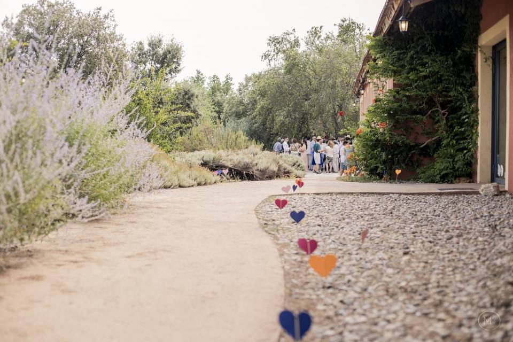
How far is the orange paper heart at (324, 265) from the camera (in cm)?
307.6
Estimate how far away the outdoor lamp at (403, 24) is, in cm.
950.8
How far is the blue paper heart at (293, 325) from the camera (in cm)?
215.4
